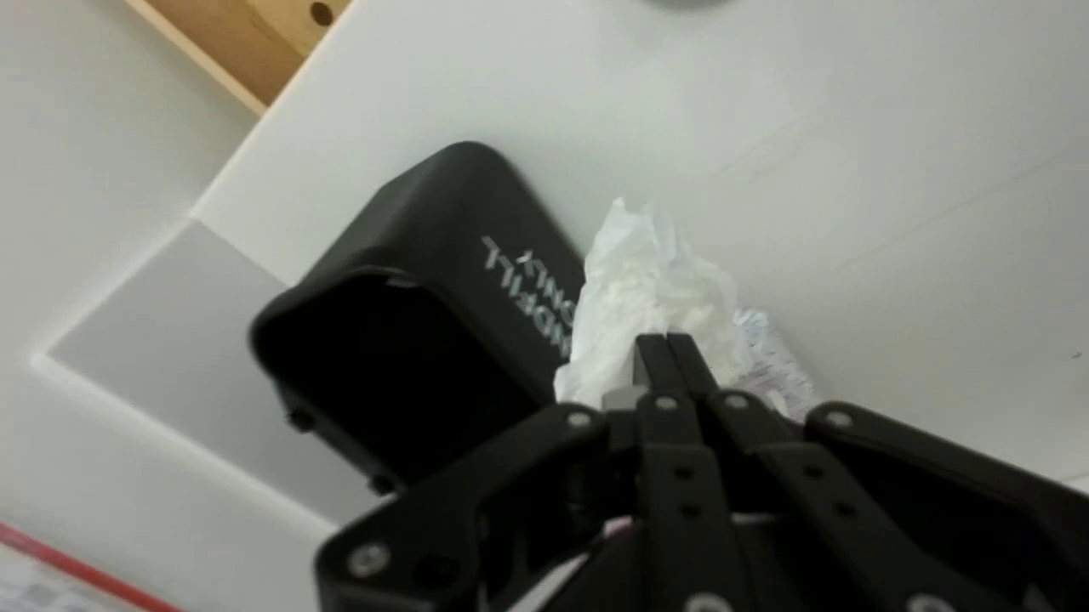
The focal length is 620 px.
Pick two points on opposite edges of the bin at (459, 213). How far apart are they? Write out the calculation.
Actual span ≈ 20.4 cm
Opposite edges: (293, 424), (557, 226)
Apparent span = √((557 - 293)² + (424 - 226)²) = 330 px
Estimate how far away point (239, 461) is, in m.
0.44
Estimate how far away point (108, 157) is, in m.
0.46
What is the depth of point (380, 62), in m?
0.38
